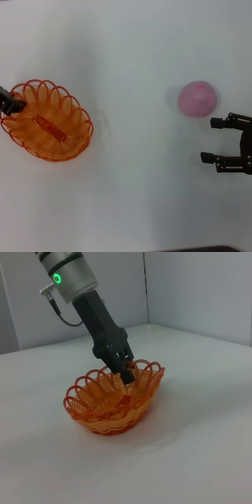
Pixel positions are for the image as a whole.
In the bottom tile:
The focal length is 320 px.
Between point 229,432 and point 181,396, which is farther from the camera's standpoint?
point 181,396

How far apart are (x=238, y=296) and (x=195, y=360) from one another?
0.171 metres

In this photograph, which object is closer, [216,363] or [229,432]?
[229,432]

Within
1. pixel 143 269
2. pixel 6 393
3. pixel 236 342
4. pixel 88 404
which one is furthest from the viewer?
pixel 143 269

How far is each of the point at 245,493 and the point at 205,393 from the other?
210 mm

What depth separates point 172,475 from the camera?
304 mm

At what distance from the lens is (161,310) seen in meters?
0.924

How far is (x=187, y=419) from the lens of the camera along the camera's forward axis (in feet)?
1.317

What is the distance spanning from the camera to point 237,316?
676 millimetres

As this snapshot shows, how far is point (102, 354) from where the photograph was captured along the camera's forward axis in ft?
1.375

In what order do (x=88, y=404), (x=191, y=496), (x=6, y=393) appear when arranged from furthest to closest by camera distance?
1. (x=6, y=393)
2. (x=88, y=404)
3. (x=191, y=496)

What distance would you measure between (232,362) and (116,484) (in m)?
0.369

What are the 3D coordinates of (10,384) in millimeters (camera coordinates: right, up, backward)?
(-214, -13, -596)

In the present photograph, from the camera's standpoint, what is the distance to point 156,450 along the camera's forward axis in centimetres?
34.7

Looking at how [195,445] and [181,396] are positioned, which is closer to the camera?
[195,445]

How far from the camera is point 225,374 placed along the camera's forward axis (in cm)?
52.9

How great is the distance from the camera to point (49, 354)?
0.775 metres

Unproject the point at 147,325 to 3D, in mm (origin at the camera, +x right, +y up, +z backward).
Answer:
(67, 162, -973)

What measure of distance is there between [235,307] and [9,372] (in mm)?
493

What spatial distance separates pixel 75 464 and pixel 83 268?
0.237 m

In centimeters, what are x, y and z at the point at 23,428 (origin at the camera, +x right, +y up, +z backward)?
(-13.8, -6.7, -43.0)

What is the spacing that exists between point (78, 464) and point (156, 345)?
18.02 inches

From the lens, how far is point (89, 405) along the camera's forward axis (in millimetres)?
430
